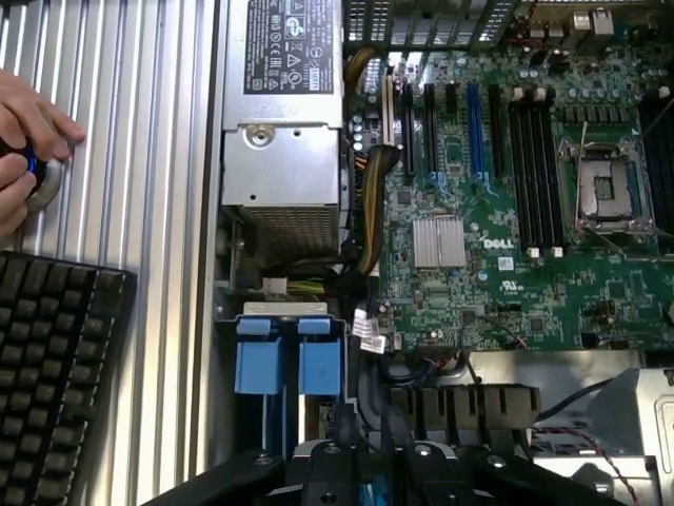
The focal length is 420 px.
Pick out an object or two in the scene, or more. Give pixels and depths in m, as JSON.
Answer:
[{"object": "disk", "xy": [259, 367], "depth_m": 0.212}, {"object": "keyboard", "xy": [54, 369], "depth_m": 0.328}]

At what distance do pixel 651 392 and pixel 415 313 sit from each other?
0.166m

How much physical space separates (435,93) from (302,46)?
192mm

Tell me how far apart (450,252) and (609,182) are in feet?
0.538

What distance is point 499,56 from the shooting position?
393 millimetres

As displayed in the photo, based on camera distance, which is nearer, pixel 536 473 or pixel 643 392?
pixel 536 473

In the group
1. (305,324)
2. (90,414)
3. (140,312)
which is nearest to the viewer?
(305,324)

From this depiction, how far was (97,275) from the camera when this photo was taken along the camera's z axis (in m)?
0.347

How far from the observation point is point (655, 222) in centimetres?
36.2

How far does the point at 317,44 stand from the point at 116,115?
0.275 metres

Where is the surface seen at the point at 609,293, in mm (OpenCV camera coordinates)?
(235, 31, 353)

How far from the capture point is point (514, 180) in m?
0.370

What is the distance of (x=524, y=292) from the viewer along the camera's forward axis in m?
0.353

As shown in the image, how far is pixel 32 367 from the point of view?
0.330m

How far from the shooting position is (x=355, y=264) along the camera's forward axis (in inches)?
11.39

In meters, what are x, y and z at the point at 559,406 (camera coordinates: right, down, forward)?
(0.169, 0.112, 0.310)

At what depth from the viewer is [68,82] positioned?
417mm

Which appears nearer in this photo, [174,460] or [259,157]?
[259,157]
